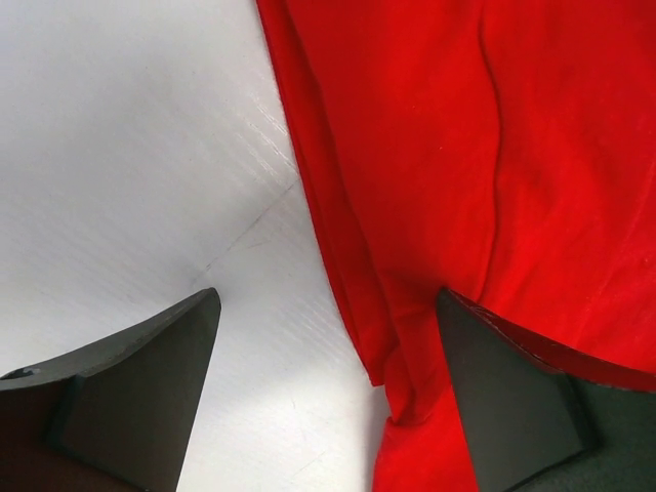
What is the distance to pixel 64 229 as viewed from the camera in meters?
0.14

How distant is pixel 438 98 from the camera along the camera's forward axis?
0.12 meters

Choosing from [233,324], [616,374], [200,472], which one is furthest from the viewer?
[200,472]

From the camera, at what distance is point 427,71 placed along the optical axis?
121 millimetres

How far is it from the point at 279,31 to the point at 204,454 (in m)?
0.18

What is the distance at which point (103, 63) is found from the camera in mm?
114

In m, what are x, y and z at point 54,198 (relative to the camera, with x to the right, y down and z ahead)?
(-0.090, -0.018, 0.130)

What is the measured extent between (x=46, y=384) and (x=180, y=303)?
0.06m

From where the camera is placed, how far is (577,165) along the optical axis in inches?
5.60

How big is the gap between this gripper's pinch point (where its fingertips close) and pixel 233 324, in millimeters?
40

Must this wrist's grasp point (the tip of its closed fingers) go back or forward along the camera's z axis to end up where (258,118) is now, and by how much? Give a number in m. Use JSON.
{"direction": "back", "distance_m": 0.023}

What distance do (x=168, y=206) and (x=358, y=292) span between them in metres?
0.08

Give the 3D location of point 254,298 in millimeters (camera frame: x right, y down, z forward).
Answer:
(-29, 18, 156)

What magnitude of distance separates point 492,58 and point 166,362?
0.13 metres

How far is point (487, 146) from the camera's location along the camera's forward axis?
13.4cm

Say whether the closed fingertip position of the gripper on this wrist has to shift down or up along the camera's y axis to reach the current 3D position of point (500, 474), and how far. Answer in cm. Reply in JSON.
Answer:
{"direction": "down", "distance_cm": 3.6}

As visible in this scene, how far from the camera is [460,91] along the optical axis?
12.6cm

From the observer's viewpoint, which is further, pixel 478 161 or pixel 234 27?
pixel 478 161

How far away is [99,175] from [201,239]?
3.8 centimetres

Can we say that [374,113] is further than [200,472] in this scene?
No

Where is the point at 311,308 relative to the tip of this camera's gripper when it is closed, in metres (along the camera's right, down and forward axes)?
(-0.006, 0.005, 0.012)

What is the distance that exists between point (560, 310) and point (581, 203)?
0.157 ft

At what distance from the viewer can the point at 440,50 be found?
0.12 metres

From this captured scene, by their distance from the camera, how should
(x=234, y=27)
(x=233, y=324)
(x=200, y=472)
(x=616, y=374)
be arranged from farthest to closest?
(x=200, y=472) > (x=233, y=324) > (x=234, y=27) > (x=616, y=374)

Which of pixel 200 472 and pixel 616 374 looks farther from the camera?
pixel 200 472

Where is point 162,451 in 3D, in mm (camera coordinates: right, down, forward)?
(-43, 51, 102)

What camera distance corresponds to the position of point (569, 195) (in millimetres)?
147
